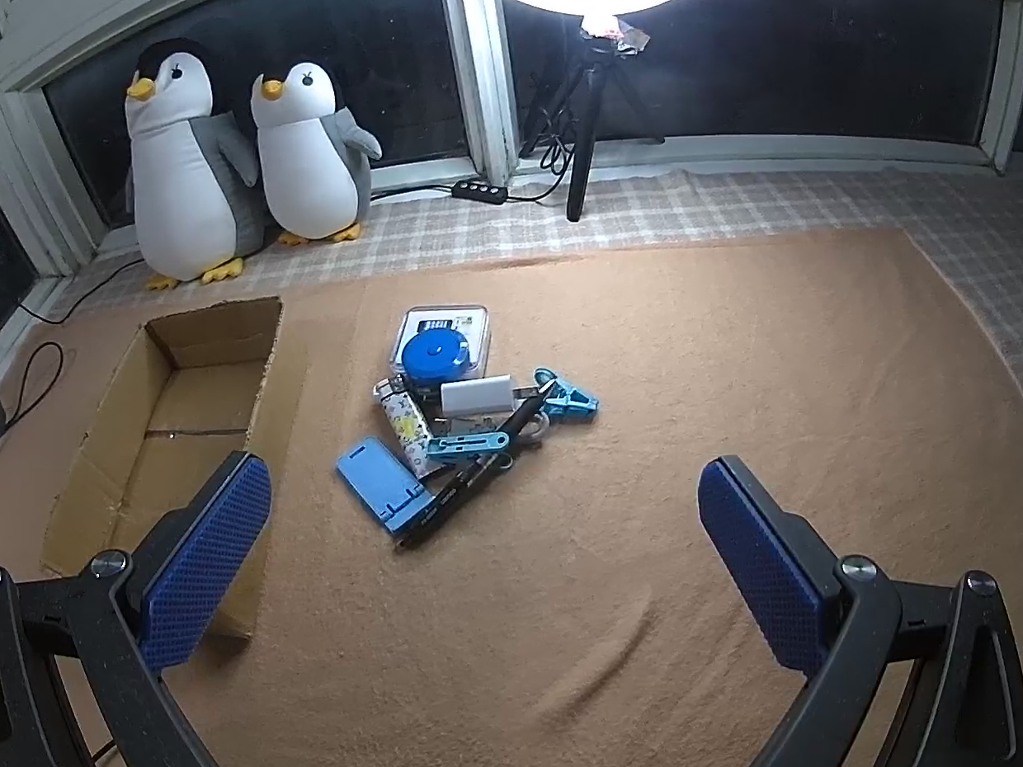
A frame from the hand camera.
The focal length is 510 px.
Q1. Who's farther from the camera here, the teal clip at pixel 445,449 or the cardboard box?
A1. The cardboard box, by depth.

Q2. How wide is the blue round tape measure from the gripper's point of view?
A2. It measures about 0.049 metres.

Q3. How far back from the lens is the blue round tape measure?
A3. It's about 0.360 metres away.

